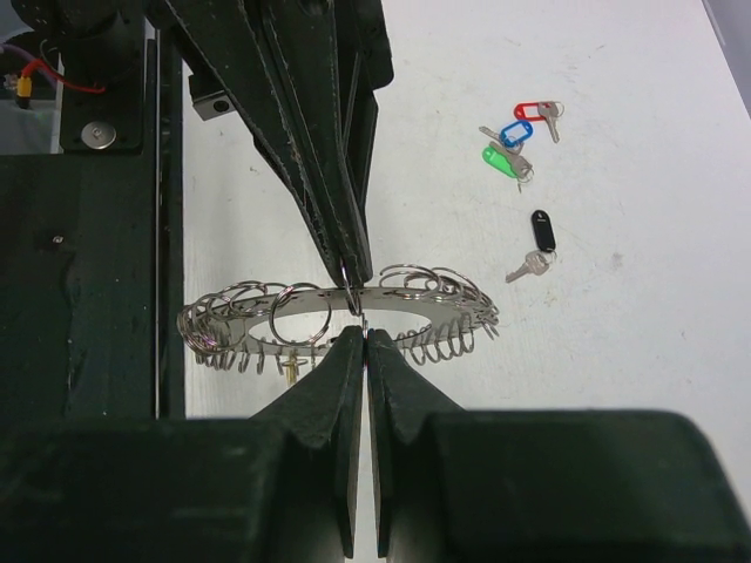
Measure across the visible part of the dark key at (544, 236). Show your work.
Physical size ≈ 4.6 cm
Endpoints: (538, 210), (548, 251)
Apparent size = √((548 - 538)² + (251 - 210)²) = 42 px
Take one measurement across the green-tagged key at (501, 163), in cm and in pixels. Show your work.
Physical size ≈ 3.7 cm
Endpoints: (483, 151), (512, 170)
Apparent size = √((512 - 483)² + (170 - 151)²) = 35 px
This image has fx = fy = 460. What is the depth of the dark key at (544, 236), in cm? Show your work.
Depth = focal length · physical size / apparent size = 460 · 4.6 / 42 = 50.4 cm
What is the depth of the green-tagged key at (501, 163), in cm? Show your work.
Depth = focal length · physical size / apparent size = 460 · 3.7 / 35 = 48.6 cm
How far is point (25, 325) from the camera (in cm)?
37.1
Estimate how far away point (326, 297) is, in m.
0.16
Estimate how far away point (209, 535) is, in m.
0.03
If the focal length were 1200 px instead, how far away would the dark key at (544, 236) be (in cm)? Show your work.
Depth = focal length · physical size / apparent size = 1200 · 4.6 / 42 = 131.4 cm
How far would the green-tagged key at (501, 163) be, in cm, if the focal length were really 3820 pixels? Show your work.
Depth = focal length · physical size / apparent size = 3820 · 3.7 / 35 = 403.8 cm
